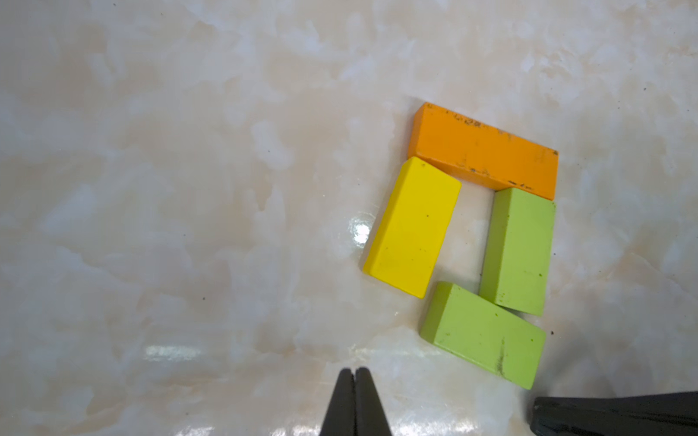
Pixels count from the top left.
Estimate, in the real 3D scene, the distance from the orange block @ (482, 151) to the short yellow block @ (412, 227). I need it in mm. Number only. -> 57
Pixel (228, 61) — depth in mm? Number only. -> 146
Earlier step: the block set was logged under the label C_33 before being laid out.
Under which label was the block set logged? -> C_33
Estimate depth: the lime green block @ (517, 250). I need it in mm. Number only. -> 151
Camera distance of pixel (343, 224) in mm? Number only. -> 148
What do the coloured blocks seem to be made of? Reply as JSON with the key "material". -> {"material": "painted wood"}
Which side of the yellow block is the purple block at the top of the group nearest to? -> The top block is orange, not purple.
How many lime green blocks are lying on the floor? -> There are two lime green blocks.
